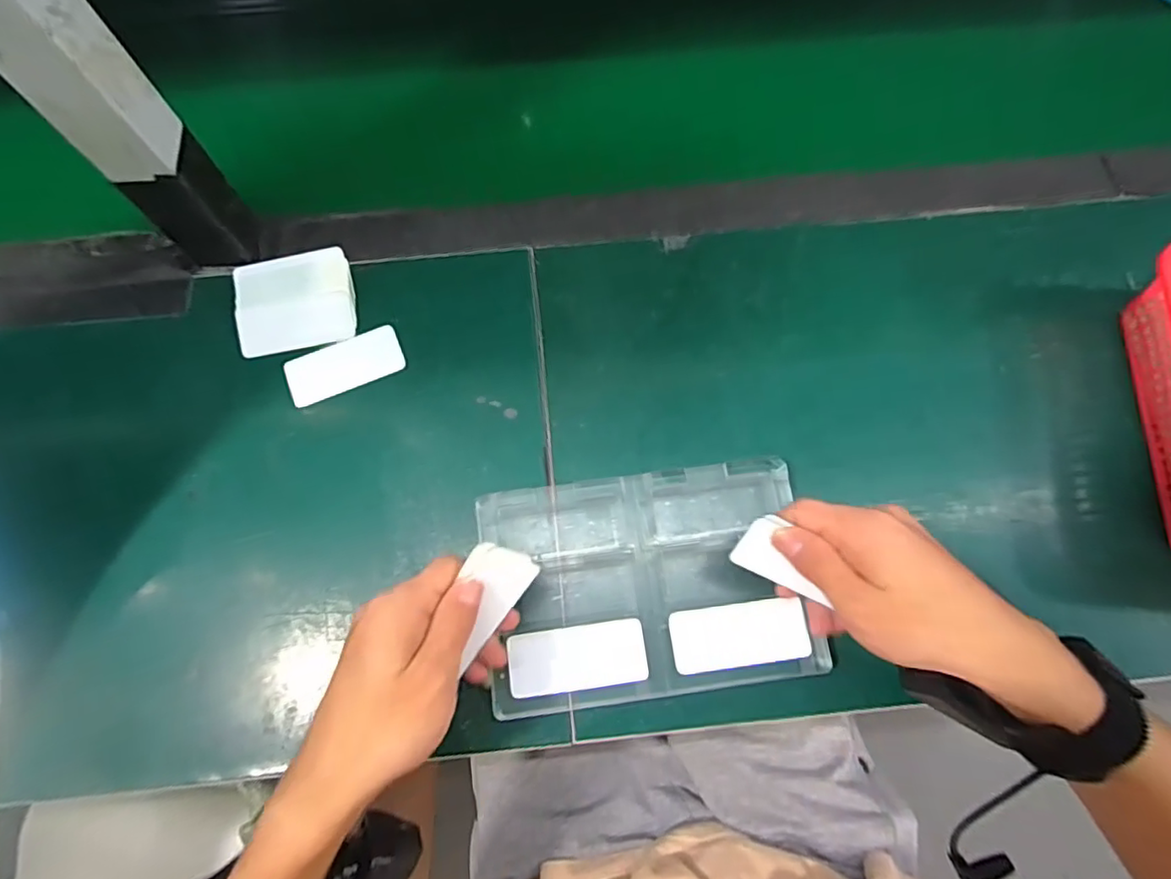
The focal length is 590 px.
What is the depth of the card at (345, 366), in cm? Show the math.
Edge pixels: (288, 387), (400, 345)
Physical size: about 8.6 cm
Size in pixels = sqrt((400 - 288)^2 + (387 - 345)^2) = 120 px
Distance = focal length * physical size / size in pixels = 590 * 8.6 / 120 = 42.3 cm
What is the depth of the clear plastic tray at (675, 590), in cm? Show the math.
Edge pixels: (490, 695), (829, 645)
Physical size: about 21.7 cm
Size in pixels = sqrt((829 - 490)^2 + (695 - 645)^2) = 343 px
Distance = focal length * physical size / size in pixels = 590 * 21.7 / 343 = 37.3 cm
